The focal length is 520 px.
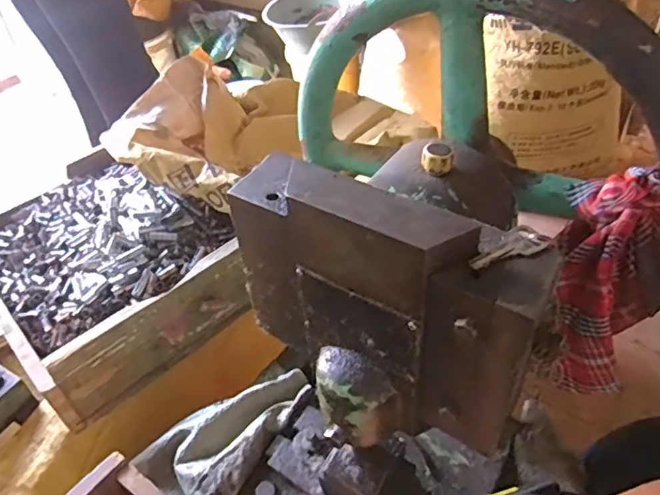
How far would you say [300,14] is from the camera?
1.86m

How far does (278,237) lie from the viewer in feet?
1.12

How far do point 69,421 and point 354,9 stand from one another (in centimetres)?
56.6

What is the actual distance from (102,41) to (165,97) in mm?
484

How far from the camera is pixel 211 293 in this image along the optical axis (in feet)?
2.24

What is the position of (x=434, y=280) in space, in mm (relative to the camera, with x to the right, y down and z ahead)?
(56, 17, 279)

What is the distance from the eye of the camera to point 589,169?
1398mm

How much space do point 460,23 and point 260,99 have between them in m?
0.66

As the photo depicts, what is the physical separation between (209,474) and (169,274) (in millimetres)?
256

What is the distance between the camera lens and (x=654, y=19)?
1.35 metres

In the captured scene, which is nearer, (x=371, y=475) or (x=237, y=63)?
(x=371, y=475)

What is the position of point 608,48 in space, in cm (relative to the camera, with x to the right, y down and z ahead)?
(17.0, -12.1, 30.7)

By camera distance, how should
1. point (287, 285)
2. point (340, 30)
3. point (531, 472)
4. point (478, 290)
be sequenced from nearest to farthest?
1. point (478, 290)
2. point (287, 285)
3. point (340, 30)
4. point (531, 472)

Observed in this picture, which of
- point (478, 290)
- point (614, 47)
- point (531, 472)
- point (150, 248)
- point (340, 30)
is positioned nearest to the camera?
point (478, 290)

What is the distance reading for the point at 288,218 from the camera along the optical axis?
31.9 cm

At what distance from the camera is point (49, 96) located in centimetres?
231.7

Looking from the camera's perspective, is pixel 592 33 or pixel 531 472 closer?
pixel 592 33

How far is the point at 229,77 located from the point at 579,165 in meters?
1.36

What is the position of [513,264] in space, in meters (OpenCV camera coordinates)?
(0.099, 0.009, 0.280)

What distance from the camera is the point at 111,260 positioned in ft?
2.29

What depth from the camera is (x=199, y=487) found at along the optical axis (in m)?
0.54

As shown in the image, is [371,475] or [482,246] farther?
[371,475]

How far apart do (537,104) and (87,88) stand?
3.573 feet
